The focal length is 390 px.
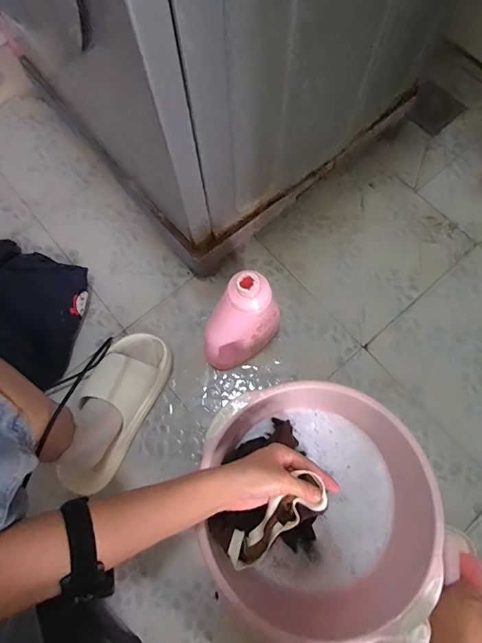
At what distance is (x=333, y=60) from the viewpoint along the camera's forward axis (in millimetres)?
478

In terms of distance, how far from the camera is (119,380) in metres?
0.62

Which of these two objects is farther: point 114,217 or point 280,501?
point 114,217

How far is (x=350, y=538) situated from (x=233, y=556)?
196 millimetres

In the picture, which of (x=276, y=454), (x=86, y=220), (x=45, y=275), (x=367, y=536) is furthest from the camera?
(x=86, y=220)

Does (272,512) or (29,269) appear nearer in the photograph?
(272,512)

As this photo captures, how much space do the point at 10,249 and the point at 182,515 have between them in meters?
0.62

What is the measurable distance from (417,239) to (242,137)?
1.401 ft

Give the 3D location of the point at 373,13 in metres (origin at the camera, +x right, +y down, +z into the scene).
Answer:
(0.153, -0.356, 0.457)

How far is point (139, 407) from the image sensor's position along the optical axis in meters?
0.65

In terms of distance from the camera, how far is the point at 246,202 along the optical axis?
634 millimetres

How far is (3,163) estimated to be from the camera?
833mm

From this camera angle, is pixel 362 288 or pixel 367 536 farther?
pixel 362 288

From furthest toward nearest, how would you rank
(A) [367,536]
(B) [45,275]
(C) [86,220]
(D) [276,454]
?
(C) [86,220]
(B) [45,275]
(A) [367,536]
(D) [276,454]

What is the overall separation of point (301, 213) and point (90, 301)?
434mm

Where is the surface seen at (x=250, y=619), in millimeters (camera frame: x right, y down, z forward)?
(12, 374, 496)

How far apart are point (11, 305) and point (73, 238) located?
17.6cm

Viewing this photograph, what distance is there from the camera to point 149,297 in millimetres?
733

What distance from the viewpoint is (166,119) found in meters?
0.38

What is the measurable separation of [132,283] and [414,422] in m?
0.56

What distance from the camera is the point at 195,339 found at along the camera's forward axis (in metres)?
0.71

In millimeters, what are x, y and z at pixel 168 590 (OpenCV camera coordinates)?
(-110, 409, 601)

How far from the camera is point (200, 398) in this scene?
0.68 metres
